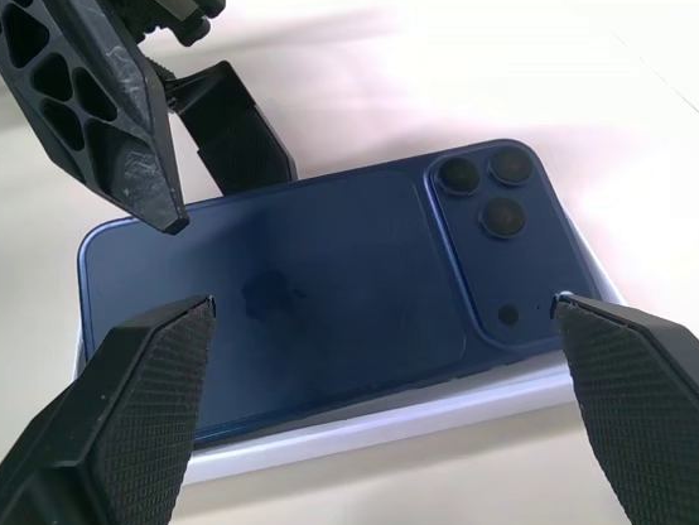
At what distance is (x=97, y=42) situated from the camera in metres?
0.098

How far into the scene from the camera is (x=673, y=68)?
25.5 cm

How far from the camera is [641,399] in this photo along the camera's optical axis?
7.3 centimetres

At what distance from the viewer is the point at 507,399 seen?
0.494ft

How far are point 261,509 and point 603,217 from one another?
6.41 inches

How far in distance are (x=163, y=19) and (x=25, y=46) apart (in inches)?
2.01

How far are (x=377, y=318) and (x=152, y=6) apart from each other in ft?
0.357

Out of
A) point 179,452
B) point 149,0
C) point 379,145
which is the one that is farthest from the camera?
point 379,145

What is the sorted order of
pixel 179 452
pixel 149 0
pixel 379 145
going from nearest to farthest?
pixel 179 452, pixel 149 0, pixel 379 145

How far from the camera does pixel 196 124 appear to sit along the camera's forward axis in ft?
0.604

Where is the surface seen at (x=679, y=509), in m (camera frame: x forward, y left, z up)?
(0.065, -0.043, -0.033)

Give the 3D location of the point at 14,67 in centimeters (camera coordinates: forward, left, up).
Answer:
(10.2, 6.9, 4.0)

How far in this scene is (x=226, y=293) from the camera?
0.487 ft

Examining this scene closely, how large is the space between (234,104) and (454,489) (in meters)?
0.151

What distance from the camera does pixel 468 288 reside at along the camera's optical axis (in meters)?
0.153

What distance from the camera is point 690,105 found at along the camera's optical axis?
23.9cm

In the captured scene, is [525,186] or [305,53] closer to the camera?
[525,186]

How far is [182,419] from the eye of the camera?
8.0cm

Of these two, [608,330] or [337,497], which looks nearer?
[608,330]

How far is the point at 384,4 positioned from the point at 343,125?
11.5cm

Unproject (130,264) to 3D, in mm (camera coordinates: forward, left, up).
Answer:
(152, 67, -1)

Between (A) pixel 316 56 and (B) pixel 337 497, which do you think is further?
(A) pixel 316 56

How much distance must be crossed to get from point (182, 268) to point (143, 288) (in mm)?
13
